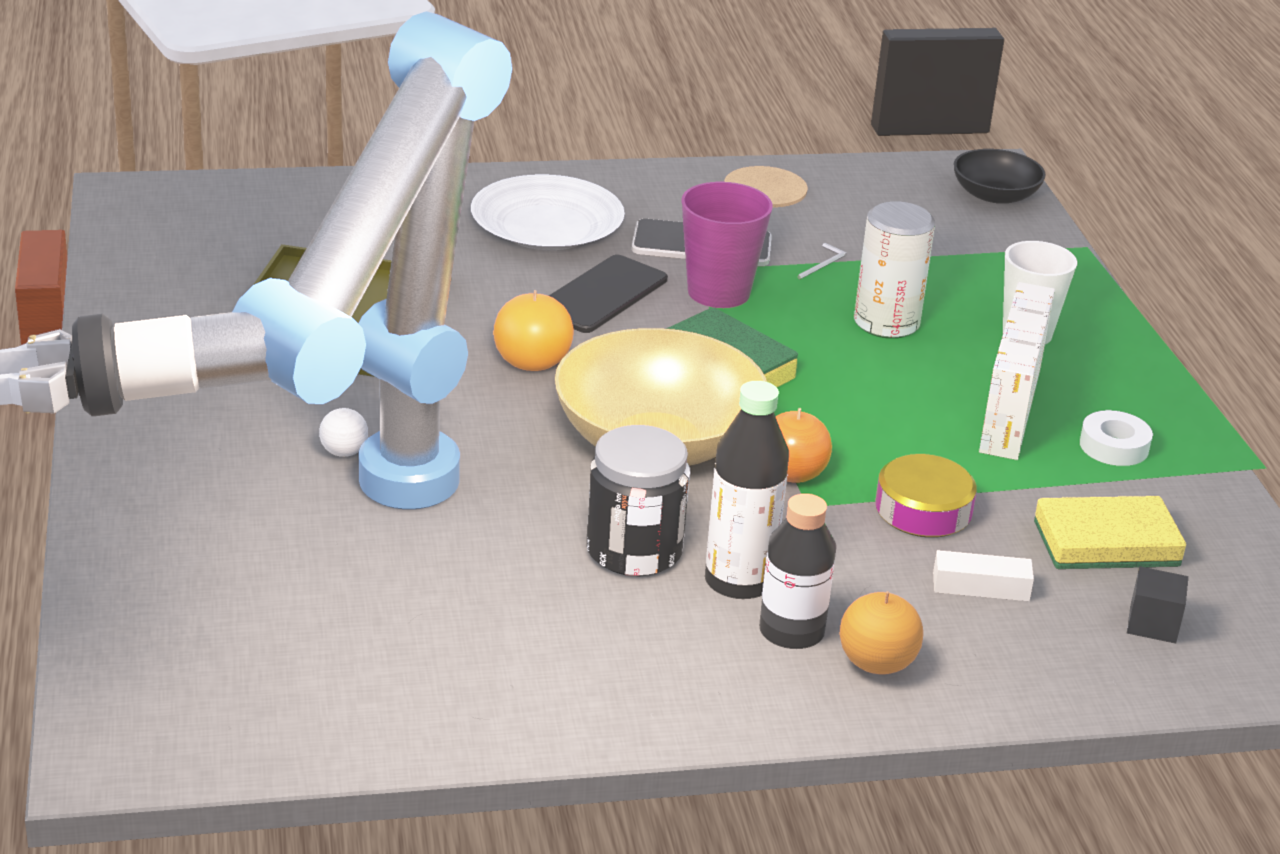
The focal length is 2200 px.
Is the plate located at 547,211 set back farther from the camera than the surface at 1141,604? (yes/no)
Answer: Yes.
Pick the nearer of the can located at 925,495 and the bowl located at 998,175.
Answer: can
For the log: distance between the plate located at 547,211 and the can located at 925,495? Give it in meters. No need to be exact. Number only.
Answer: 0.6
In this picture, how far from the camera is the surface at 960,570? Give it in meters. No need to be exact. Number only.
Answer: 1.8
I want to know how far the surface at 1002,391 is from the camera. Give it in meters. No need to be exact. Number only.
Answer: 2.0
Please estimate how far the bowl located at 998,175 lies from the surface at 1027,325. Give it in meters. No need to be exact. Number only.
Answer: 0.5
